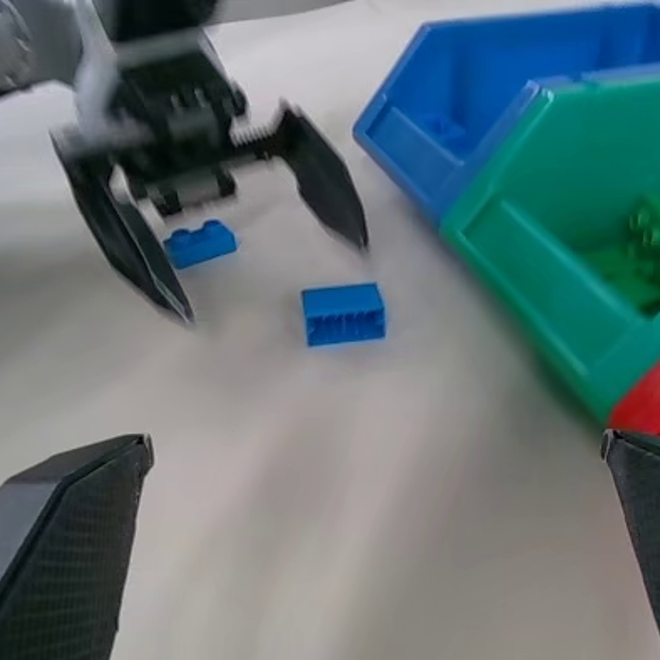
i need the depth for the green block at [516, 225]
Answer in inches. 9 in
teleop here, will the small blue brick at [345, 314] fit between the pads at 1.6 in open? Yep
